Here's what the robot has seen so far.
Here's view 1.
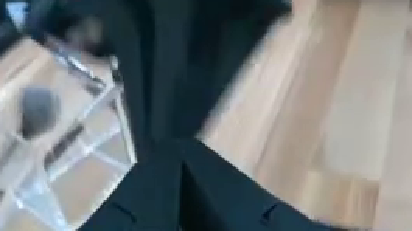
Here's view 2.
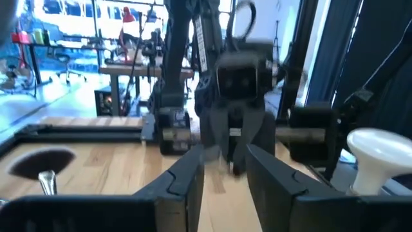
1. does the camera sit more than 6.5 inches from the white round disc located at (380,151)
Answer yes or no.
yes
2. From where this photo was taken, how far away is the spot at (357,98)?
The scene depth at the spot at (357,98) is 23 inches.
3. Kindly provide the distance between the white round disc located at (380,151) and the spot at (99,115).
As the crow flies, the white round disc located at (380,151) to the spot at (99,115) is 96 inches.
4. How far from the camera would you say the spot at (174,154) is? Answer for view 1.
The scene depth at the spot at (174,154) is 4 inches.
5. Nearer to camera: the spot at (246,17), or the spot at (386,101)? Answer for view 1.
In the depth comparison of the spot at (246,17) and the spot at (386,101), the closer one is the spot at (246,17).
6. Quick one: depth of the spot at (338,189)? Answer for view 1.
From the look of it, the spot at (338,189) is 13 inches from the camera.
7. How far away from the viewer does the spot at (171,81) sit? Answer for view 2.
The camera is separated from the spot at (171,81) by 19 inches.
